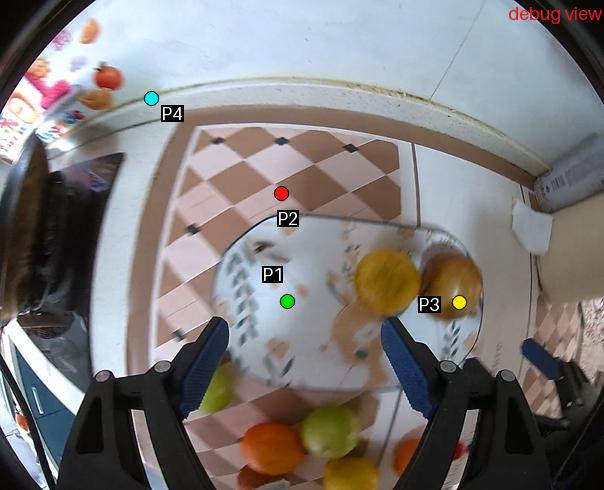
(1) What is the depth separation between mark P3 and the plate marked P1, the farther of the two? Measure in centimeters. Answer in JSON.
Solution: {"result_cm": 5.5}
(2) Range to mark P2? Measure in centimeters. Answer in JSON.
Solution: {"result_cm": 24.5}
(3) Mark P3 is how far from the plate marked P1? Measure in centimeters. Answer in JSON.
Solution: {"result_cm": 16.0}
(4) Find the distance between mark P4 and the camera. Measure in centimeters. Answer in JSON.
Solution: {"result_cm": 22.9}
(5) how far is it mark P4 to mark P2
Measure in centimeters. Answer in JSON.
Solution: {"result_cm": 26.5}
